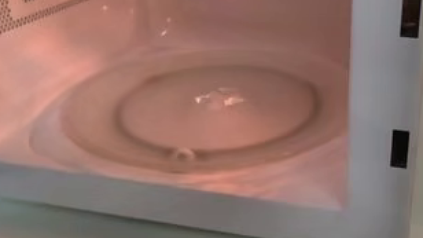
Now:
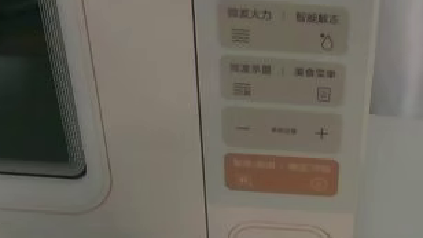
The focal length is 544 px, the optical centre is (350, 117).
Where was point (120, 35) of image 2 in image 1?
[354, 63]
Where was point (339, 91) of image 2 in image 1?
out of view
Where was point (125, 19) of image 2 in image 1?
[361, 49]
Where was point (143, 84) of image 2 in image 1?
[368, 108]
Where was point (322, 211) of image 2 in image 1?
out of view
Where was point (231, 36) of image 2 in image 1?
out of view
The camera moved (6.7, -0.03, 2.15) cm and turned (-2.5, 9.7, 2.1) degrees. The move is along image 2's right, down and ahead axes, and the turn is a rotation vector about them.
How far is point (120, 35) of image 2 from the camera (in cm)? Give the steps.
Match in image 1: (354, 63)
Lens distortion: small
With the camera's turn undone = (354, 63) rotated by (2.5, -9.7, -2.1) degrees = (258, 40)
Parallax in x = 258 - 120 = 138 px
Pixels from centre = 258 - 350 = -92 px
Depth = (focal length * move right - pixels from centre * move ahead) / parallax = (544 * 6.7 - (-92) * 2.15) / 138 = (3644.8 - (-197.8)) / 138 = 3842.6 / 138 = 27.8 cm
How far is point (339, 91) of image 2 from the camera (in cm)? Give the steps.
Match in image 1: out of view, so can't triangulate
Depth by eye: about 28.7 cm
